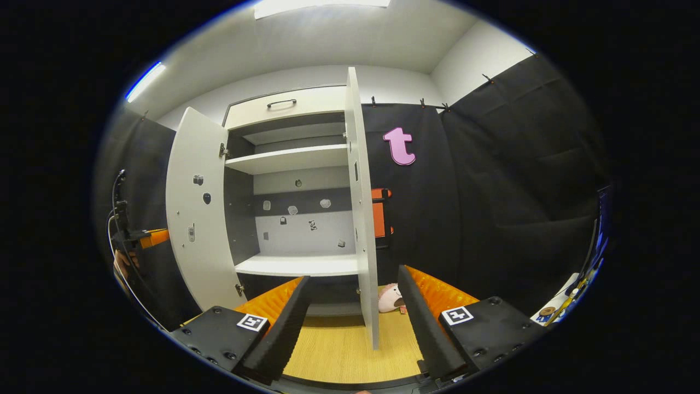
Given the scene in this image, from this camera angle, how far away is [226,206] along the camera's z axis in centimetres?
52.6

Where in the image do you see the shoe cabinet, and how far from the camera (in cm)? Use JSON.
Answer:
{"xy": [295, 161], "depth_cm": 62.8}

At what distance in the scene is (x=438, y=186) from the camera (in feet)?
3.161

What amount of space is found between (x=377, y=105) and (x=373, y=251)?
3.496ft

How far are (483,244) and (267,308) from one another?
3.599 ft

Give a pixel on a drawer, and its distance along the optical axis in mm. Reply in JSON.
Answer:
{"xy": [290, 104], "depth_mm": 504}

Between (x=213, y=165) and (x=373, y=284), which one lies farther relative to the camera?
(x=213, y=165)

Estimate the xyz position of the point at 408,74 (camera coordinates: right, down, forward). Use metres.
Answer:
(0.611, -1.538, 1.331)

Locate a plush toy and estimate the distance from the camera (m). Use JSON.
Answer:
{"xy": [387, 298], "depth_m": 0.684}

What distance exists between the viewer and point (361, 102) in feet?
3.699

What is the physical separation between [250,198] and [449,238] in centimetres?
114.8

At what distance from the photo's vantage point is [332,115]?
547mm

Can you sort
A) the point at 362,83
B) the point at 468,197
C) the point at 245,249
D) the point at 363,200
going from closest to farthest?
1. the point at 363,200
2. the point at 245,249
3. the point at 468,197
4. the point at 362,83

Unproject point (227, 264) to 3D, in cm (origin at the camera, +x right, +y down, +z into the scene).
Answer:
(-43.6, 25.3, 46.8)

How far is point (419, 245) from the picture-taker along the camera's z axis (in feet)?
3.153

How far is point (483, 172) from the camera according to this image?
0.778 metres

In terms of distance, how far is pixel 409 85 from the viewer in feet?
4.369

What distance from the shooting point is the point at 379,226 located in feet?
3.130

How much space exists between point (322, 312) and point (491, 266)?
0.930 m

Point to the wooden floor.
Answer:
(339, 350)

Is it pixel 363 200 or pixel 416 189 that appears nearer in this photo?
pixel 363 200
